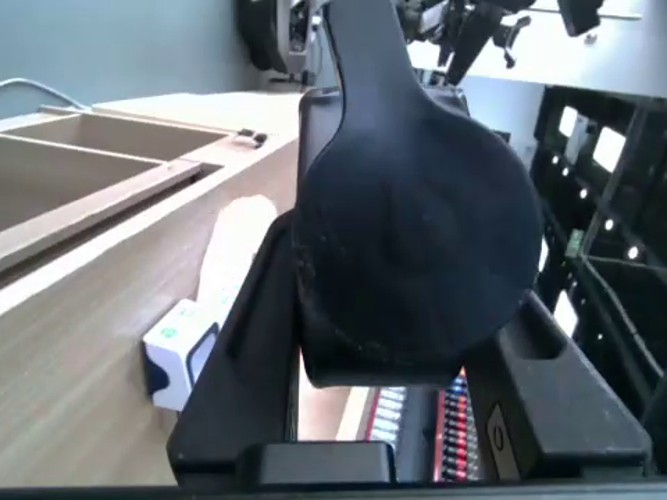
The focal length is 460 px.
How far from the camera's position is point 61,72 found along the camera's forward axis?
123.5cm

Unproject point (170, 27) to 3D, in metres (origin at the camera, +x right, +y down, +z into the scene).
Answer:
(-0.601, -0.824, 1.659)

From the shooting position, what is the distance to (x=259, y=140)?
892 millimetres

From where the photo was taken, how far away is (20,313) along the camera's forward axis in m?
0.357

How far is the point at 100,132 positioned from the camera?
1126 millimetres

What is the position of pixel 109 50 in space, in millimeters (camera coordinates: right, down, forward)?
(-694, -618, 1390)

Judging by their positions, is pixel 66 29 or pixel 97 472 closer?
pixel 97 472

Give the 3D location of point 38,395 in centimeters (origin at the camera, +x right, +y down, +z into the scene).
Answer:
(-25.9, 12.8, 39.4)

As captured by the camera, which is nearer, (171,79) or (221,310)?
(221,310)

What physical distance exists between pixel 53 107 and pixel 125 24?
411mm

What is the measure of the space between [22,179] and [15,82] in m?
0.380

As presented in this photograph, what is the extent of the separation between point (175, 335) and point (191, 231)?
140 mm

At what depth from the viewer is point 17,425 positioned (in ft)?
1.237

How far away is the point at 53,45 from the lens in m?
1.183

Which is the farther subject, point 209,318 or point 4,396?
point 209,318

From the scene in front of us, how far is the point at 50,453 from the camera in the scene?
0.422 metres

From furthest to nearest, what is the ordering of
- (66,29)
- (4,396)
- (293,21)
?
(293,21), (66,29), (4,396)

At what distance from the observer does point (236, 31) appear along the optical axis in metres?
2.151

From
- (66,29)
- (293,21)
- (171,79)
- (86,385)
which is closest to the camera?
(86,385)

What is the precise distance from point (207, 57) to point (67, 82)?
812mm

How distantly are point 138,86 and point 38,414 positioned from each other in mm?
1437

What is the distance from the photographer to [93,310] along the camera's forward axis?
44.5cm

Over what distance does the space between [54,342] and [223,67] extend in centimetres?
196.8
